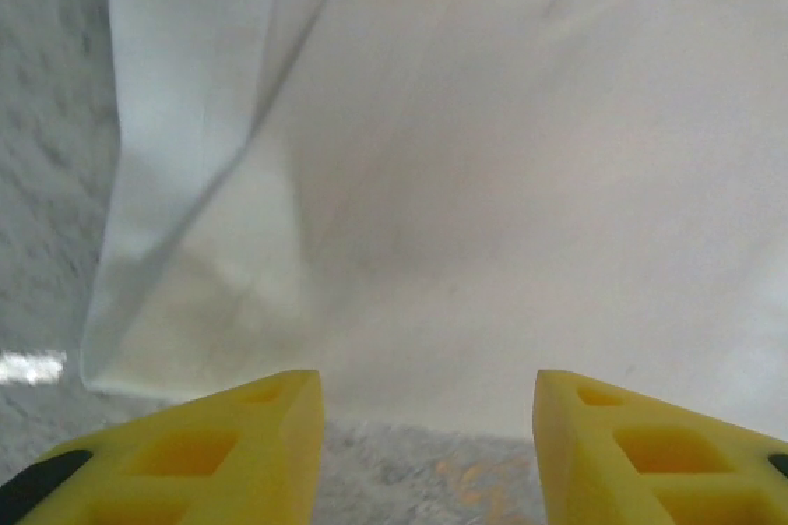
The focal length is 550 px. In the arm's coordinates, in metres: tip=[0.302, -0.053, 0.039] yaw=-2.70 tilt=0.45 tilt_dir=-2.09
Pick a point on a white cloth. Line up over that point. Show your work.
White cloth: pixel (558, 141)
Going straight down, the gripper lands at: (381, 334)
Error right in the image: about 0.042 m
Error up in the image: about 0.040 m
Image right, in the arm's axes = (cos(yaw), sin(yaw)) = (cos(-2.70), sin(-2.70)) = (-0.904, -0.427)
Image up, in the arm's axes = (-sin(yaw), cos(yaw)) = (0.427, -0.904)
Move = error right * image right + error up * image up = 0.042 * (-0.904, -0.427) + 0.040 * (0.427, -0.904) = (-0.021, -0.054) m
Target = tip + move = (0.302, -0.053) + (-0.021, -0.054) = (0.281, -0.107) m
Length of the move = sqrt((-0.021)^2 + (-0.054)^2) = 0.058 m
Lined up before the move (within 0.02 m)? 0.058 >= 0.02, so no
